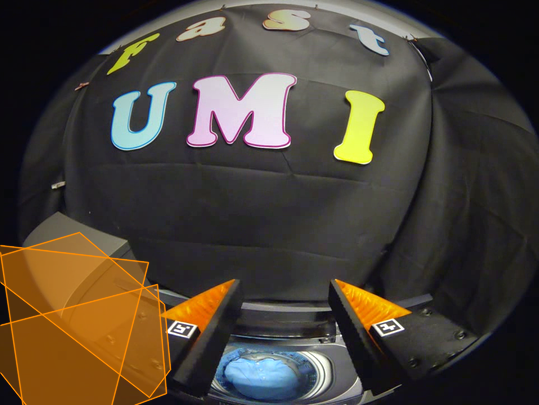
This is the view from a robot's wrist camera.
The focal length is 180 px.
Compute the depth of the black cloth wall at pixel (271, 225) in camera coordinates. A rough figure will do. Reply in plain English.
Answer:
The depth of the black cloth wall at pixel (271, 225) is 67 centimeters.
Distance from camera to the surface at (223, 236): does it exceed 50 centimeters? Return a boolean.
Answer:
True
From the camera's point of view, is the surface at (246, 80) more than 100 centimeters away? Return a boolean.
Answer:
False
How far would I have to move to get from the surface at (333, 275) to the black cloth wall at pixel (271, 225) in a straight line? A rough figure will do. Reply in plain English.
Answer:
distance from the surface at (333, 275) to the black cloth wall at pixel (271, 225) is roughly 44 centimeters
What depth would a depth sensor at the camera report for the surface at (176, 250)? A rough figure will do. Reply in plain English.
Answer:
The camera's distance to the surface at (176, 250) comes out to 72 centimeters.
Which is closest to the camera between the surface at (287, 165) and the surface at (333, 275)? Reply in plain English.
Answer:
Of the surface at (287, 165) and the surface at (333, 275), the camera is closer to the surface at (287, 165).
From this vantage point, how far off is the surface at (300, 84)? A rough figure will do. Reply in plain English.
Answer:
The camera is separated from the surface at (300, 84) by 49 centimeters.
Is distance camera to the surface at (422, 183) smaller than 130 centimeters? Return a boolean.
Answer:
True
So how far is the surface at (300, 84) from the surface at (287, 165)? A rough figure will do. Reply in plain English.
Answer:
distance from the surface at (300, 84) to the surface at (287, 165) is roughly 33 centimeters
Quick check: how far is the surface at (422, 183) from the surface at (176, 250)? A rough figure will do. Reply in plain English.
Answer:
The Euclidean distance from the surface at (422, 183) to the surface at (176, 250) measures 112 centimeters.
